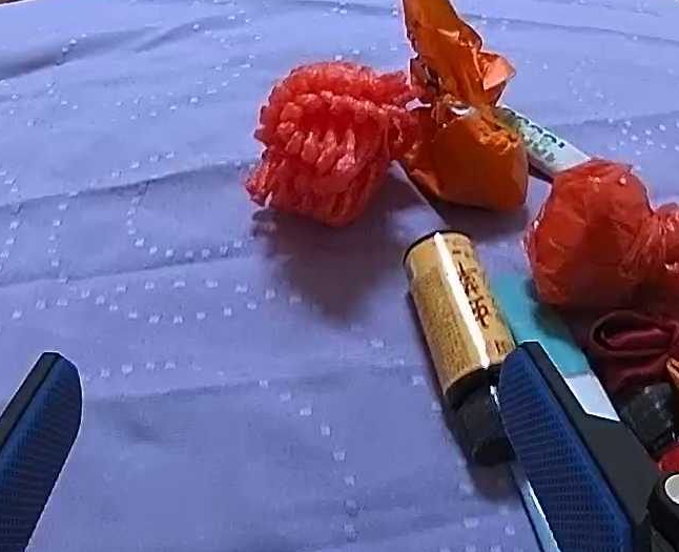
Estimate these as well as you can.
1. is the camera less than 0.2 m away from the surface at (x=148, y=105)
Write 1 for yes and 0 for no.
0
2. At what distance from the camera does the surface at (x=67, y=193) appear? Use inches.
9.5 in
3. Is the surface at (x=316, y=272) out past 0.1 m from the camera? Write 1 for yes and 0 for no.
1
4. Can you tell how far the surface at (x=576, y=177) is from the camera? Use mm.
188 mm
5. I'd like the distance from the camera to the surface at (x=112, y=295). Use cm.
20.9 cm
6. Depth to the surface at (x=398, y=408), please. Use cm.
18.2 cm
